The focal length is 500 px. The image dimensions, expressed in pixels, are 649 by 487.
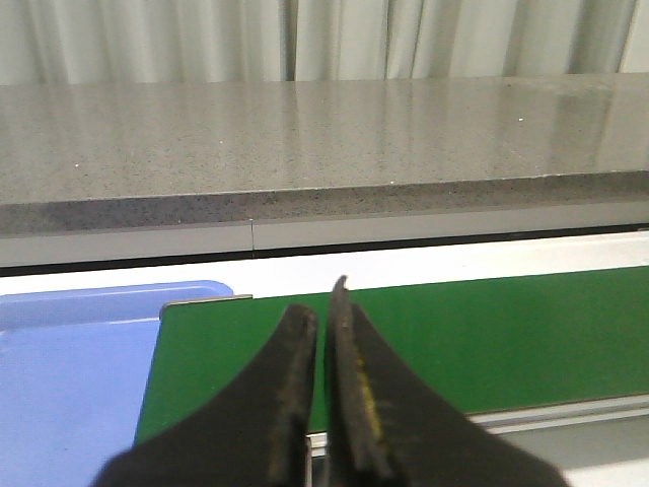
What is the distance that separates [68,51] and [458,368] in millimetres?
974

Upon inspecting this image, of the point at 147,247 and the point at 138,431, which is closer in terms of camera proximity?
the point at 138,431

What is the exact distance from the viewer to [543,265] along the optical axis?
0.617 metres

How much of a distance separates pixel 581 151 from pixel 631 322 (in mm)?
367

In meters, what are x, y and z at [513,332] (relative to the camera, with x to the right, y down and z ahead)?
(0.151, 0.087, 0.403)

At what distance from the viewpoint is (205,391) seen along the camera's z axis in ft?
1.158

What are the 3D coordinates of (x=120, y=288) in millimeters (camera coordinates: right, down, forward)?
(-211, 67, 519)

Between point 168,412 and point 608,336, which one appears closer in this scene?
point 168,412

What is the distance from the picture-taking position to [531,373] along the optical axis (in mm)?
363

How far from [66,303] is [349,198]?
0.326m

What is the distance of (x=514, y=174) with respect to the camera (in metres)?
0.637

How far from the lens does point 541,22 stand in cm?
113.3

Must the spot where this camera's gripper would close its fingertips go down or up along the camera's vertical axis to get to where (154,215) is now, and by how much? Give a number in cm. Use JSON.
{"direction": "up", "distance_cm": 4.2}

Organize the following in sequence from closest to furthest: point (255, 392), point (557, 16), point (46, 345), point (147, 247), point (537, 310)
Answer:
point (255, 392) < point (537, 310) < point (46, 345) < point (147, 247) < point (557, 16)

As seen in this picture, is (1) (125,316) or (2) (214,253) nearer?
(1) (125,316)

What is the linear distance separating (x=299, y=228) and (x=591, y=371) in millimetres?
355

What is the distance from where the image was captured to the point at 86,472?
14.40 inches

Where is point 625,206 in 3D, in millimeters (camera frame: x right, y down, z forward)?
(401, -23, 675)

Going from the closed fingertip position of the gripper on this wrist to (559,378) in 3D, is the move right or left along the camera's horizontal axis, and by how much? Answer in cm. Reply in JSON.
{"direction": "right", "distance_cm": 16.7}

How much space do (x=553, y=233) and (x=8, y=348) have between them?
65.0cm

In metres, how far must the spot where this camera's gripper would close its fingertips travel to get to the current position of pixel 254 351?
0.284

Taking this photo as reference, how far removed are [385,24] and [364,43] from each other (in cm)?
5.7

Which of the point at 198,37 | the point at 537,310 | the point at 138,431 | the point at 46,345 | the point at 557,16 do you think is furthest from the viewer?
the point at 557,16

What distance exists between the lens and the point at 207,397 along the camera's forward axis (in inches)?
13.74

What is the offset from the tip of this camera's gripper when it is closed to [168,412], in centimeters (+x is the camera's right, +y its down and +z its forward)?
(-10.4, 9.3, 22.1)

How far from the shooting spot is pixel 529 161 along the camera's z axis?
0.677 m

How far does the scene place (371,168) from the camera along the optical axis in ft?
2.132
